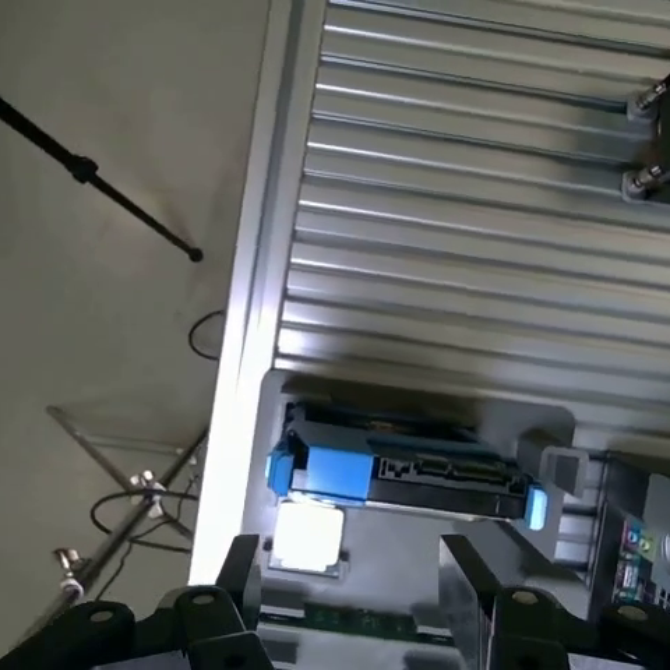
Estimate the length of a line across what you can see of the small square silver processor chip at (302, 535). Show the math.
Physical size ~ 4.5 cm
Opposite edges: (274, 532), (341, 541)
Size in pixels = sqrt((341 - 274)**2 + (541 - 532)**2) = 68 px
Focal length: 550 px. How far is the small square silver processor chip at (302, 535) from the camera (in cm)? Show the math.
Distance = focal length * physical size / size in pixels = 550 * 4.5 / 68 = 36.4 cm
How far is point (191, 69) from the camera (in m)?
1.20
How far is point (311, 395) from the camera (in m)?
0.34
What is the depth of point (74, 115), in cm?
121.2
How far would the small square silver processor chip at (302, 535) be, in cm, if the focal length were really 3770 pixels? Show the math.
Distance = focal length * physical size / size in pixels = 3770 * 4.5 / 68 = 249.5 cm
